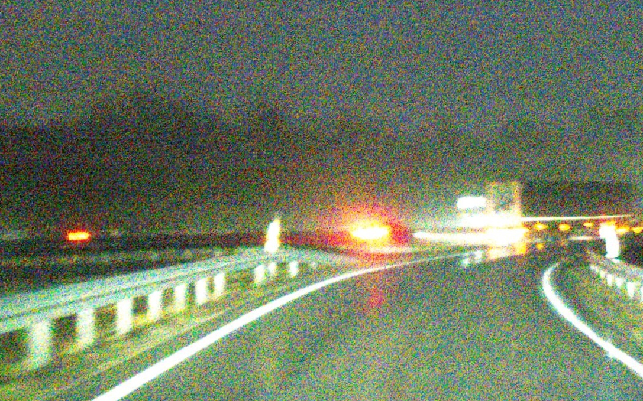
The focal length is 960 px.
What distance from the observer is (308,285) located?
65.1 ft

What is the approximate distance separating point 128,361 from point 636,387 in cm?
513

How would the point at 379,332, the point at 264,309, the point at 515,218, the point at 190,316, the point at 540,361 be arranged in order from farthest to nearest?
the point at 515,218, the point at 264,309, the point at 190,316, the point at 379,332, the point at 540,361

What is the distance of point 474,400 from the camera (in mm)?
8011

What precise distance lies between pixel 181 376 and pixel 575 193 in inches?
2358

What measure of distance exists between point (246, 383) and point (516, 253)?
5412 cm

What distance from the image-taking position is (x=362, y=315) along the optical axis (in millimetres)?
14193

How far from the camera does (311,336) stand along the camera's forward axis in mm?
12150

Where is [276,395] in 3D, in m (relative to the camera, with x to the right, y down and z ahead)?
(-0.38, 1.62, 8.36)

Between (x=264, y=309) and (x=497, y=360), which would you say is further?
(x=264, y=309)

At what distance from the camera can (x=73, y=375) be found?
30.5 ft

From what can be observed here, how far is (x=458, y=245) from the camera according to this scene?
45.0 m

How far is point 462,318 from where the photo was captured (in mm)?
14446

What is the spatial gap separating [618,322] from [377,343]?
4.54 m

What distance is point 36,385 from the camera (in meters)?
8.73

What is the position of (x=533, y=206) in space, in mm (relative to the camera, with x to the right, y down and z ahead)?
(14018, 354, 62323)

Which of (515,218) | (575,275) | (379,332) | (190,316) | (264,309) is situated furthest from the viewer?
(515,218)

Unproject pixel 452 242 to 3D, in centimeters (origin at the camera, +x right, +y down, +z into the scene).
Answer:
(622, 191, 4505)

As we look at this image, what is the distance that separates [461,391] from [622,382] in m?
1.65

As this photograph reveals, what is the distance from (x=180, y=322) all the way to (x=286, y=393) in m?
5.52

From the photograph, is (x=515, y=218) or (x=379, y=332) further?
(x=515, y=218)

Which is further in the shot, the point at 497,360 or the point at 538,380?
the point at 497,360

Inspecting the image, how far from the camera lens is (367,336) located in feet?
39.7
